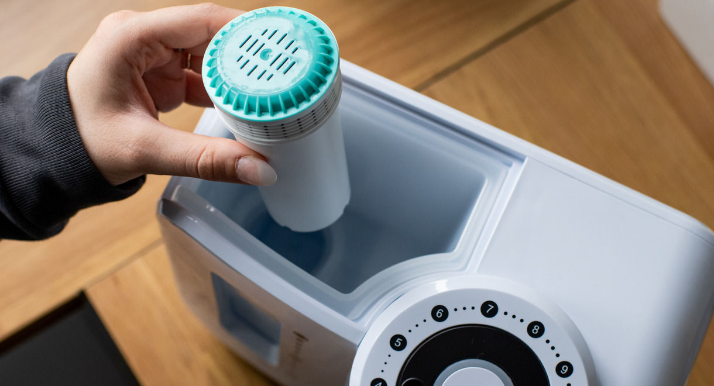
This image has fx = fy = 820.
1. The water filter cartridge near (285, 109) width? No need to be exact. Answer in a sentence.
The span of the water filter cartridge near (285, 109) from edge to edge is 2 in.
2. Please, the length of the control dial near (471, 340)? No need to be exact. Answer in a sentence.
Measured along its longest side, the control dial near (471, 340) is about 5 in.
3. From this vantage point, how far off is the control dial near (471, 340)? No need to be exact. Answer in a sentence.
The control dial near (471, 340) has a depth from the camera of 17 in.
